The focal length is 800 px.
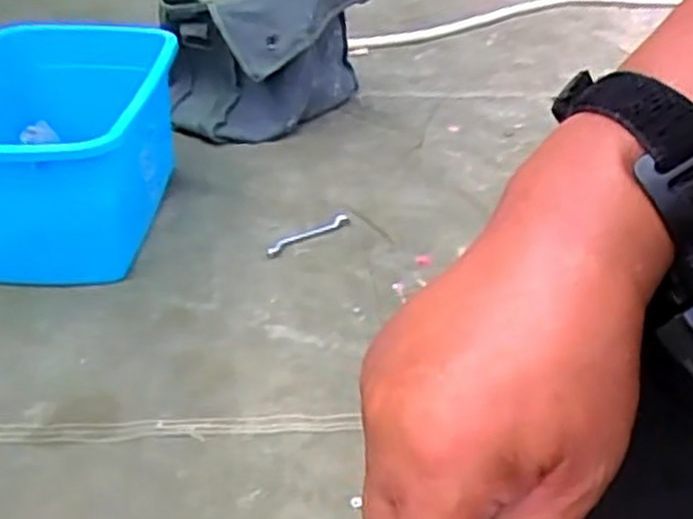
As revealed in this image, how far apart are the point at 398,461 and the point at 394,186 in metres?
1.01

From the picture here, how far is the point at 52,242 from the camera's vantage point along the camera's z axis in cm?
98.8

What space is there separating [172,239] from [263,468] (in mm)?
431

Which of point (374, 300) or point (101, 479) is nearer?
point (101, 479)

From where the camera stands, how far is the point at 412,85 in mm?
1541

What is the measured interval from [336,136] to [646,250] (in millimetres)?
1171

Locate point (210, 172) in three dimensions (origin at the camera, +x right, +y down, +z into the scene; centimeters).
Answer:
(-21.5, -13.8, 128.0)

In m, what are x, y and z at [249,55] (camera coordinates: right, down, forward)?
(-0.152, -0.320, 1.267)

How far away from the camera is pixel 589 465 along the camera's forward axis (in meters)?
0.23

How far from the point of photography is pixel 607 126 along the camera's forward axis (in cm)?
25.6

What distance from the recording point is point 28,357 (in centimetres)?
91.0

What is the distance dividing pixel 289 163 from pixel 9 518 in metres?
0.72

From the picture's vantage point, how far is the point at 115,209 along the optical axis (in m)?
0.98

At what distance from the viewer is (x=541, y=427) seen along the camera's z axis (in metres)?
0.23

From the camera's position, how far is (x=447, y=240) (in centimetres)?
110.6

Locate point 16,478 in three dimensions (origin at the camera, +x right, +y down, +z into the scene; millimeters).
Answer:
(-310, 206, 764)

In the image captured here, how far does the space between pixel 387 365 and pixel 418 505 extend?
0.144 ft

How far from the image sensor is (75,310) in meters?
0.99

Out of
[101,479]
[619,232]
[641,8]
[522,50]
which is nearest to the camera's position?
[619,232]

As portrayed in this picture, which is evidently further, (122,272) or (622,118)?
(122,272)

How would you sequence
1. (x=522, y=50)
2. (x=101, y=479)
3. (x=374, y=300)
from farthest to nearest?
(x=522, y=50) → (x=374, y=300) → (x=101, y=479)

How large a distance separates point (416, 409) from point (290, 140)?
45.86 inches

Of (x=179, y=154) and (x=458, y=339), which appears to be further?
(x=179, y=154)
